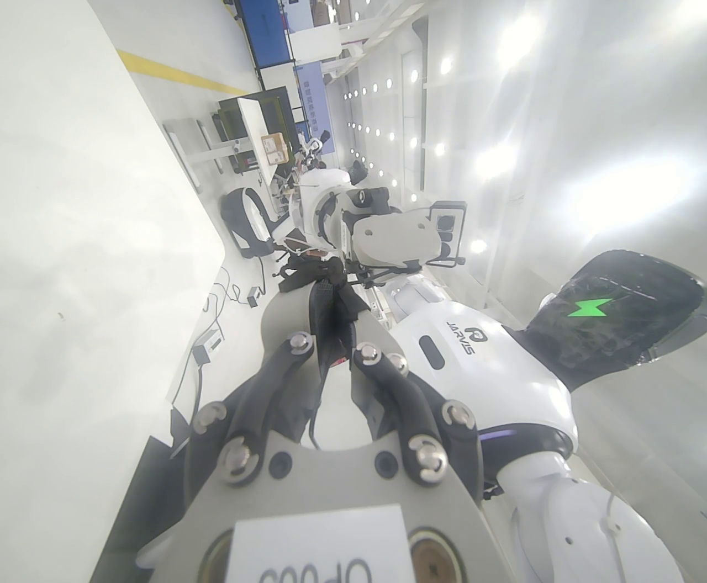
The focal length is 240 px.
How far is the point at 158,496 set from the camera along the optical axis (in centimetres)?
62.4

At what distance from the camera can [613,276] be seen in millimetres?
423

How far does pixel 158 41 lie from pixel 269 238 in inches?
67.72

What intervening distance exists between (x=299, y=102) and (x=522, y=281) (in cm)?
581.9

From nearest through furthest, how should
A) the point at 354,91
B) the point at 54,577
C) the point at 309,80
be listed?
the point at 54,577
the point at 309,80
the point at 354,91

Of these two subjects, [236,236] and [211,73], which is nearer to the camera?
[236,236]

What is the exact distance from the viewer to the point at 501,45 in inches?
149.81

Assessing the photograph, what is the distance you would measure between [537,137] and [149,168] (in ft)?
16.336

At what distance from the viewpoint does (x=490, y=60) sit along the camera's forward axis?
4.002 m

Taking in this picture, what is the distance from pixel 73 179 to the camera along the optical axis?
373 millimetres

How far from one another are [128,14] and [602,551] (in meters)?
3.101

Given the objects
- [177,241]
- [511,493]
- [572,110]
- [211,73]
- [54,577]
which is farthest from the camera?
[572,110]

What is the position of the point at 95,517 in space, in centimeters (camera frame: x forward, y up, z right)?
(29.5, -27.3, -29.3)

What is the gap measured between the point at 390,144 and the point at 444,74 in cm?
195.9

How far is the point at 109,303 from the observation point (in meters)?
0.378

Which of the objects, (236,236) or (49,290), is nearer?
(49,290)

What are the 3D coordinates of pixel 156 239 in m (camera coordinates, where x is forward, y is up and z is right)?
(0.512, 0.104, -0.382)

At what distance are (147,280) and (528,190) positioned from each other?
5067mm

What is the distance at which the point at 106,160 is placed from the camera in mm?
438

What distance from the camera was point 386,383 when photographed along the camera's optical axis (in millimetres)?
81

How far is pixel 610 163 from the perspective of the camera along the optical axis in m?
2.991

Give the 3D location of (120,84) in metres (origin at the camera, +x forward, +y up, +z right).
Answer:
(0.511, 0.426, -0.455)

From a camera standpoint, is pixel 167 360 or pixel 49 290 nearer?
pixel 49 290
